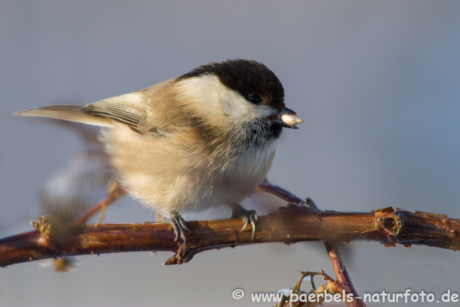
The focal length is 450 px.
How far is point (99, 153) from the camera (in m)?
0.178
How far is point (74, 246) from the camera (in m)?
0.136
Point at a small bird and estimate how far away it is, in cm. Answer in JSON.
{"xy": [192, 136], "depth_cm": 15.8}
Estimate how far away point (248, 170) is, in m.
0.159
